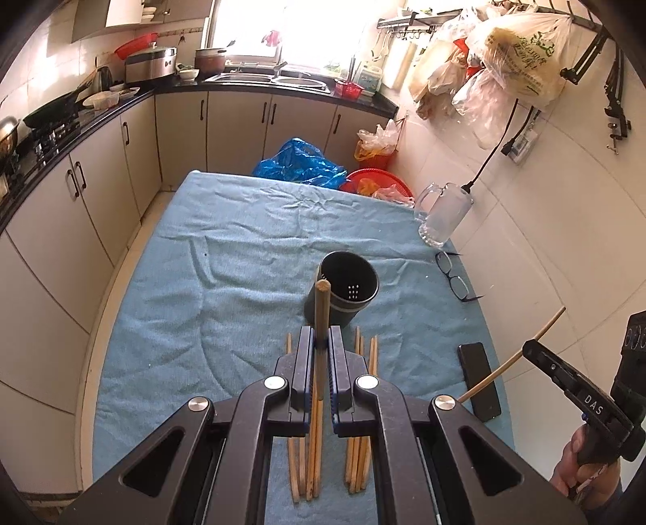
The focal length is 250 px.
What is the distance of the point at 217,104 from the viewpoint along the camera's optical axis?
3.524 ft

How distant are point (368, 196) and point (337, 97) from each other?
0.670 m

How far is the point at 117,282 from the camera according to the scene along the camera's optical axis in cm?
99.4

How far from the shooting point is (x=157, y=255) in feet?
1.189

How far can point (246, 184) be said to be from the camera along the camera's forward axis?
54.1cm

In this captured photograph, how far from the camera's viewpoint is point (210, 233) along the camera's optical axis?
42.6 cm

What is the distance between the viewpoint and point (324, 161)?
854mm

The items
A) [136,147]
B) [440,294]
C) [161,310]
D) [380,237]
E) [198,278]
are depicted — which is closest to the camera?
[161,310]

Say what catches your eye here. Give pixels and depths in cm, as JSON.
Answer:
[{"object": "dark holder", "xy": [347, 289], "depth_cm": 35.4}]

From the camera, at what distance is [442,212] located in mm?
522

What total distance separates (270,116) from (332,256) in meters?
1.236

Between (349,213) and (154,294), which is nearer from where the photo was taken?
(154,294)

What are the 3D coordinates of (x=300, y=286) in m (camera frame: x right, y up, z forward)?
(-0.035, -0.027, 0.407)

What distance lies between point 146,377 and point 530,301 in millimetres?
781

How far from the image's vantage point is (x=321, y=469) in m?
0.236

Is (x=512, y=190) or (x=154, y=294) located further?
(x=512, y=190)

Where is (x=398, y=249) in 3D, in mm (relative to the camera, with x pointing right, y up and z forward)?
(170, 43, 527)

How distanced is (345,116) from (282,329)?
4.276 feet
